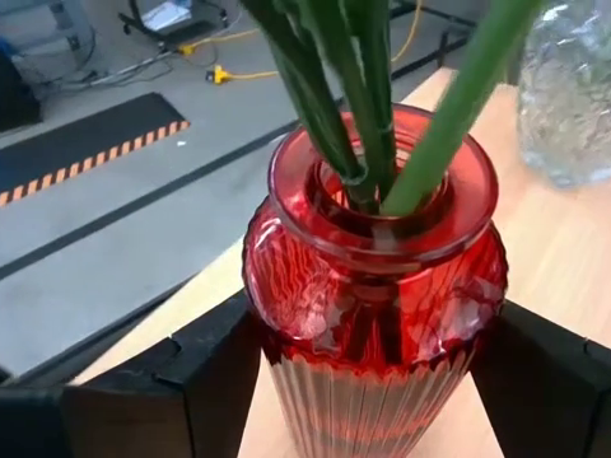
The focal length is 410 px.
1. How far does the point at column 206, row 143 lie from the point of view of this shot?
Roughly 2.11 meters.
2. If I'm looking through this camera, how far away is the red vase seen at column 372, row 299?
Roughly 0.07 meters.
3. Distance from camera to the point at column 153, row 139: does it exceed 1 meter? Answer yes or no.
Yes.
4. camera to the point at column 183, row 163 distance pls
Roughly 2.01 meters.
5. the point at column 152, row 36 or the point at column 527, row 266 nearer to camera
The point at column 527, row 266.
6. Find which of the point at column 9, row 73 and the point at column 573, row 48 lies farther from the camera.
The point at column 9, row 73.
7. Between the point at column 573, row 48 and the red vase seen at column 372, row 299, what's the distance?
Roughly 0.20 meters.
